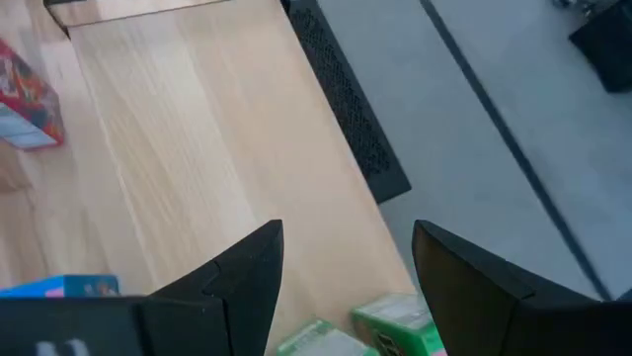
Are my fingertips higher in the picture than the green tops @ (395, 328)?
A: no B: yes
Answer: B
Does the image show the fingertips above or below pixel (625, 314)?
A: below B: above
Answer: B
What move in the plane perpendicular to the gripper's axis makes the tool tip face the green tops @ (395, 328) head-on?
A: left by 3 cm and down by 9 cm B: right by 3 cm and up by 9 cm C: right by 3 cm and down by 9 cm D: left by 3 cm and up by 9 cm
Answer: C
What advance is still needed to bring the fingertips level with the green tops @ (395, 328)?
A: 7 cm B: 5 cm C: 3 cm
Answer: B
